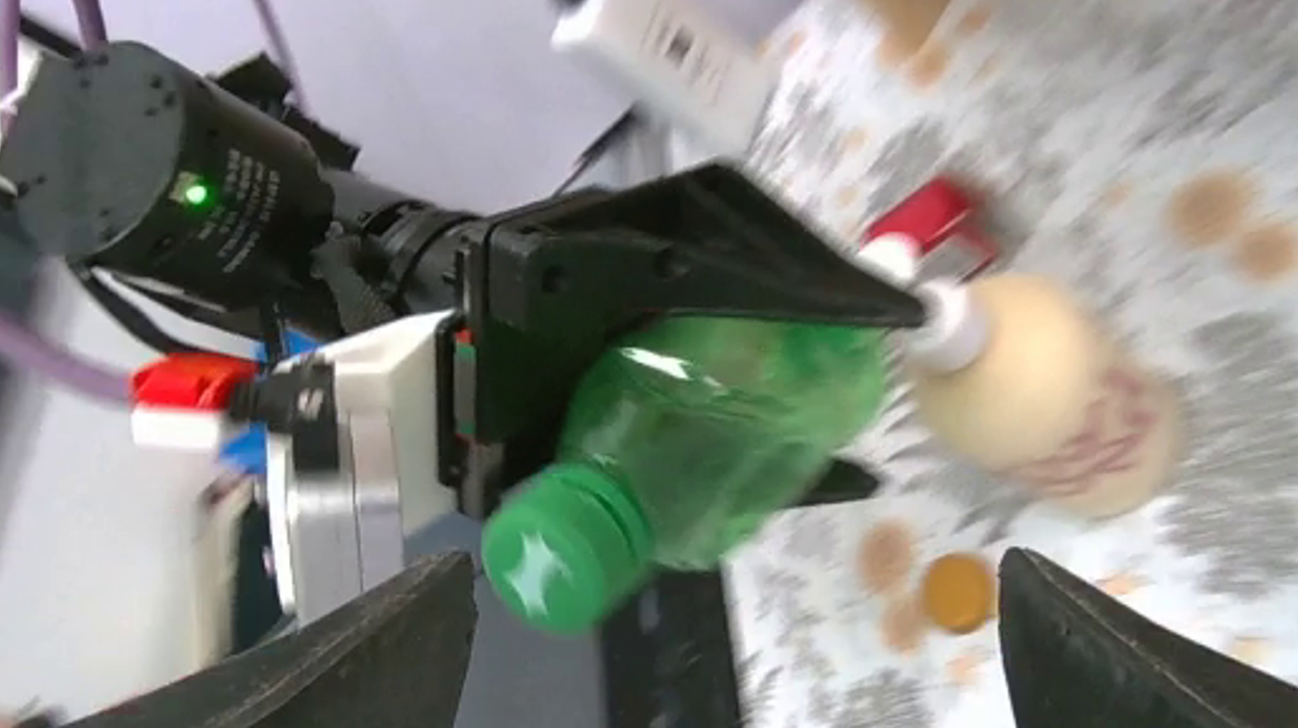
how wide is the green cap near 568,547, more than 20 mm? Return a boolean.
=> true
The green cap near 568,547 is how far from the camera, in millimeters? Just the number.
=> 195
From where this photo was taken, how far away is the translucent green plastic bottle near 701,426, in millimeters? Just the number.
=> 232
